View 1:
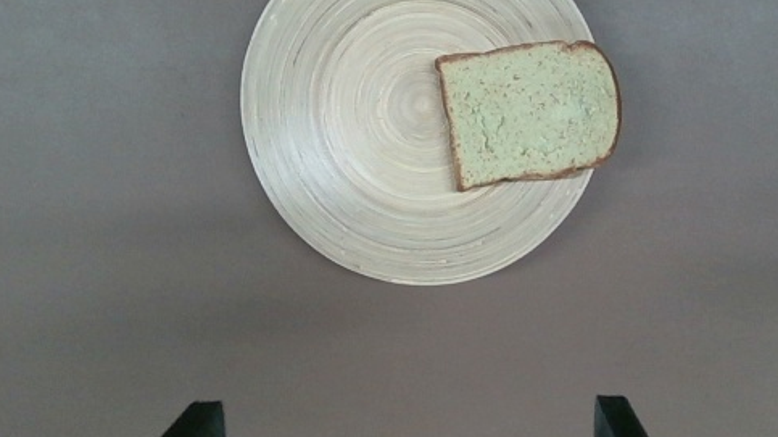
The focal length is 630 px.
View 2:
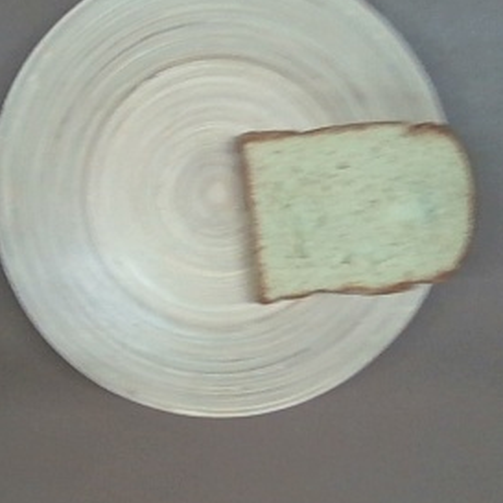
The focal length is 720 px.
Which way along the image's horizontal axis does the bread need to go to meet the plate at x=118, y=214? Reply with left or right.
Left.
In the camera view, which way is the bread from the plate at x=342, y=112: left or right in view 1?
Right.
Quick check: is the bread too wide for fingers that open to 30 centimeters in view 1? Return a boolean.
False
